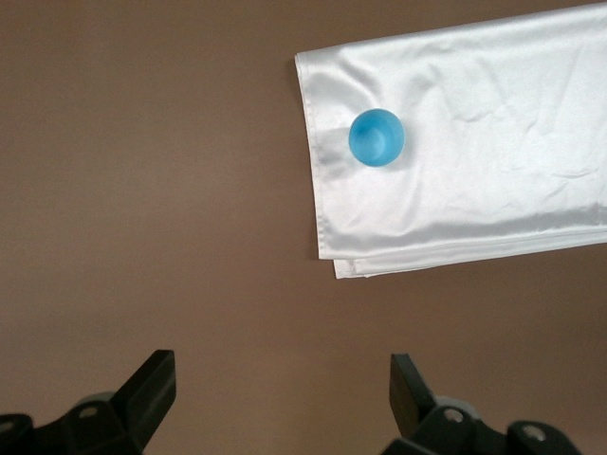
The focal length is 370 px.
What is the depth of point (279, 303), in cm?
59.7
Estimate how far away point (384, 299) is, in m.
0.591
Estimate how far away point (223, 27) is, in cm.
55.3
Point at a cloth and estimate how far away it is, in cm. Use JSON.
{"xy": [498, 175], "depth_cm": 56.4}
